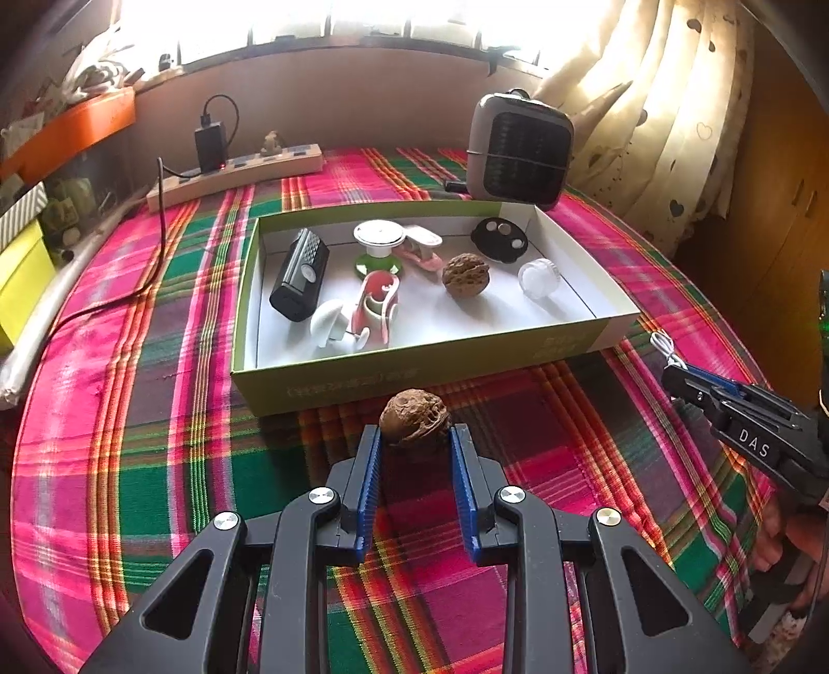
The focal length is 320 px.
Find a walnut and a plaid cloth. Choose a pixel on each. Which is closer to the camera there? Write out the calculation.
Walnut: pixel (465, 272), depth ~ 19.4 cm
Plaid cloth: pixel (151, 443), depth ~ 12.1 cm
Comparison: 12.1 < 19.4
Answer: plaid cloth
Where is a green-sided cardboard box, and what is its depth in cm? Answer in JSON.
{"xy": [476, 340], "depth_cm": 14.0}
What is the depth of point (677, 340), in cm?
22.1
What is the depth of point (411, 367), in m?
0.142
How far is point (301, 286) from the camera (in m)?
0.171
